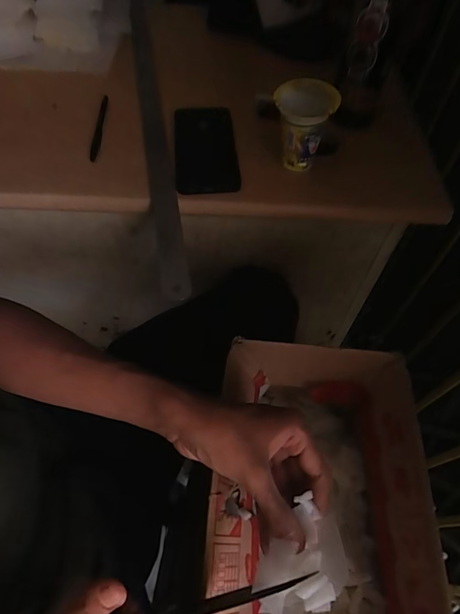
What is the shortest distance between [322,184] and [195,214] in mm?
167

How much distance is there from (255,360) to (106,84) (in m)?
0.452

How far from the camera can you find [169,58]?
75.0cm

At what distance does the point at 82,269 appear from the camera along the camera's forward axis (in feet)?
1.993

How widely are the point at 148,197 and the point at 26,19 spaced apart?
1.251 ft

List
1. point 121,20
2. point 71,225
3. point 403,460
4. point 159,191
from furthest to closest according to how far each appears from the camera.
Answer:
point 121,20
point 71,225
point 159,191
point 403,460

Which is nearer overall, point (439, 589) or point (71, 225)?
point (439, 589)

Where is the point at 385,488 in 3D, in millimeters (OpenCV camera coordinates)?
(146, 171, 353)

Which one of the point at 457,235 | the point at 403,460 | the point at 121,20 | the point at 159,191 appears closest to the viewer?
the point at 403,460

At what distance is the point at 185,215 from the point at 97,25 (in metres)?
0.369

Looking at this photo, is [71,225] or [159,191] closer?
[159,191]

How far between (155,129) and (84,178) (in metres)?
0.109

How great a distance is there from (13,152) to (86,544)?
487 mm

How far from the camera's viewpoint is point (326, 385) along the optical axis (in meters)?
0.418

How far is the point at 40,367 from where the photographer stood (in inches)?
11.90

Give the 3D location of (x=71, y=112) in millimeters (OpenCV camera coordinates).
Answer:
(-230, -282, 543)

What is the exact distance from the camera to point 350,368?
0.390 meters

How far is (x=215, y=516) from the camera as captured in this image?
29.7cm

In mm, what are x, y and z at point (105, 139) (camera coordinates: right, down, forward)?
(-168, -227, 506)

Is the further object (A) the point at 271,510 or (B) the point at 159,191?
(B) the point at 159,191

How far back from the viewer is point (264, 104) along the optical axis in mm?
535

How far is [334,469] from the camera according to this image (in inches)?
17.40

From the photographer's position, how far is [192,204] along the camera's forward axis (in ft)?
1.472
